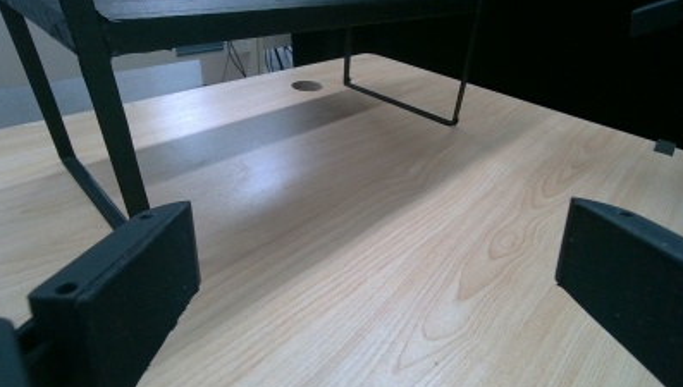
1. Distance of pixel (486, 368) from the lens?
26.5 cm
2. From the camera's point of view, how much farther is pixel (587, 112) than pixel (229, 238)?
50.2 cm
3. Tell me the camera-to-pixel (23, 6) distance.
25.7 cm
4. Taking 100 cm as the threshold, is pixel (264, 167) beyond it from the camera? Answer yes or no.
No
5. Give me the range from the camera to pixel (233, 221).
37.7 cm
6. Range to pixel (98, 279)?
5.9 cm
